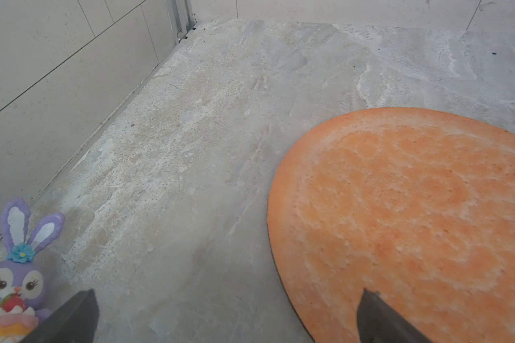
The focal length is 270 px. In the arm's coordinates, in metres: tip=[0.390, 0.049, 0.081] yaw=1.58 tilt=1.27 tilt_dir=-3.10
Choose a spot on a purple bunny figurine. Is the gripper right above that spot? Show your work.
Purple bunny figurine: pixel (3, 314)
Going straight down, the gripper lands at: (244, 341)
Error right in the picture ≈ -0.115 m
Error up in the picture ≈ 0.007 m
Picture right, in the arm's axes = (cos(yaw), sin(yaw)) = (cos(1.58), sin(1.58)) = (-0.009, 1.000)
Picture up, in the arm's axes = (-sin(yaw), cos(yaw)) = (-1.000, -0.009)
Move = error right · picture right + error up · picture up = -0.115 · (-0.009, 1.000) + 0.007 · (-1.000, -0.009) = (-0.006, -0.115) m
New position = tip + move = (0.390, 0.049) + (-0.006, -0.115) = (0.384, -0.066) m
Length of the move = √((-0.006)² + (-0.115)²) = 0.115 m
Lined up (within 0.02 m)? 0.115 ≥ 0.02, so no
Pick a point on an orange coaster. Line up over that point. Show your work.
Orange coaster: pixel (422, 208)
Going straight down, the gripper lands at: (244, 341)
Error right in the picture ≈ 0.115 m
Error up in the picture ≈ 0.059 m
Picture right, in the arm's axes = (cos(yaw), sin(yaw)) = (cos(1.58), sin(1.58)) = (-0.009, 1.000)
Picture up, in the arm's axes = (-sin(yaw), cos(yaw)) = (-1.000, -0.009)
Move = error right · picture right + error up · picture up = 0.115 · (-0.009, 1.000) + 0.059 · (-1.000, -0.009) = (-0.060, 0.114) m
New position = tip + move = (0.390, 0.049) + (-0.060, 0.114) = (0.330, 0.163) m
Length of the move = √((-0.060)² + 0.114²) = 0.129 m
Lined up before the move (within 0.02 m)? 0.129 ≥ 0.02, so no
